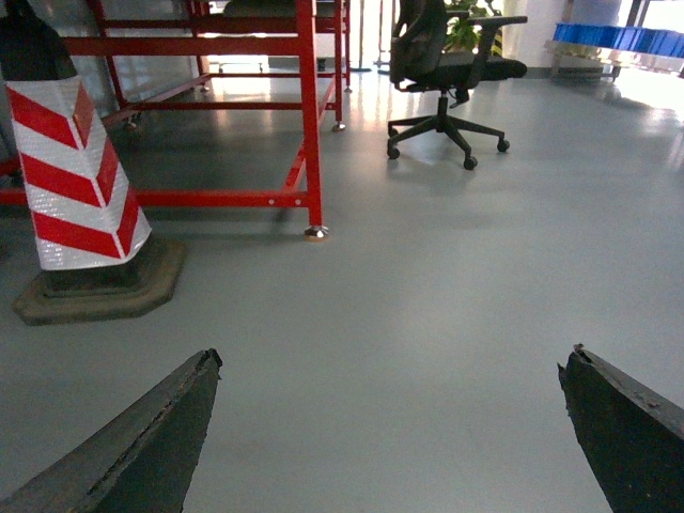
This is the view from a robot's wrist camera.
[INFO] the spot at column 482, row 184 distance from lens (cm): 176.0
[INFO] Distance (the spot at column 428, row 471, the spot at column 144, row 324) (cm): 70.8
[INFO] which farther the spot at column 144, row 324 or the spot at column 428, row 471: spot at column 144, row 324
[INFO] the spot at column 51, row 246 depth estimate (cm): 99.6
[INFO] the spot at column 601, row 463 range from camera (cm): 8.6
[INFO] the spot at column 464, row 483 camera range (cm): 68.7
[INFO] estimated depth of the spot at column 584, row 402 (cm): 9.0
